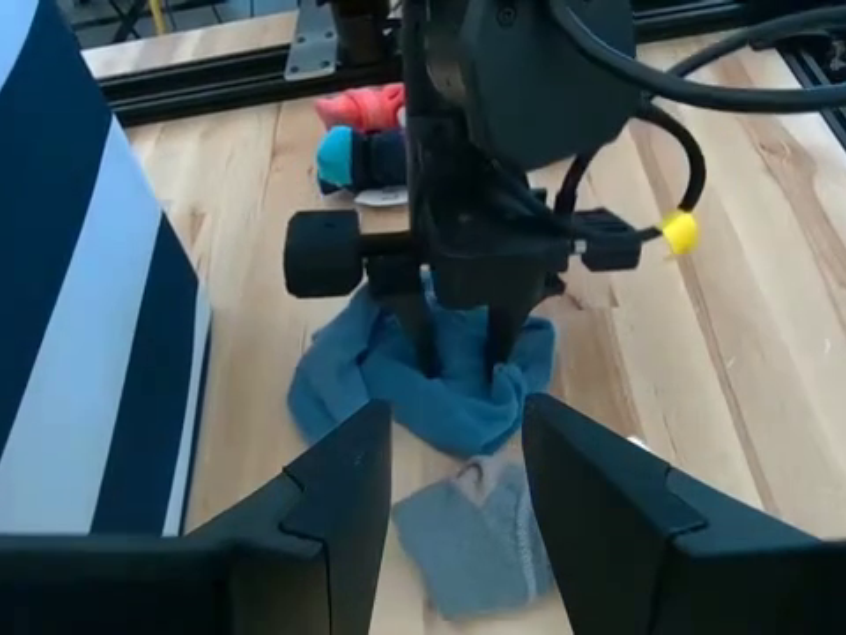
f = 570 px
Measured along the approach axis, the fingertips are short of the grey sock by 16.2 cm.
